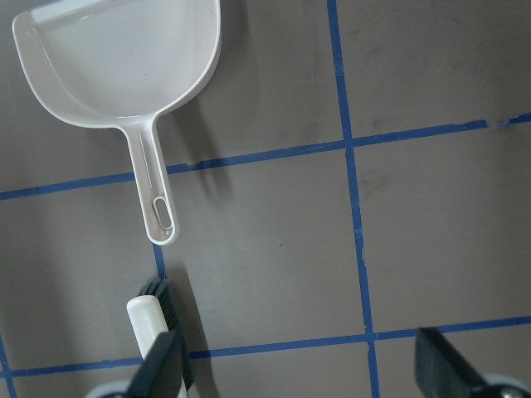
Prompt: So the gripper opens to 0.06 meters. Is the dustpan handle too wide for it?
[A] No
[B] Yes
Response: A

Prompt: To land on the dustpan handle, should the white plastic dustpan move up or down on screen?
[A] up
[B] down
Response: B

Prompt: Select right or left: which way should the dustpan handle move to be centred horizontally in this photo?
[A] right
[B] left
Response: A

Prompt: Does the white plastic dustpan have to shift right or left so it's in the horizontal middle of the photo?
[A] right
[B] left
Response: A

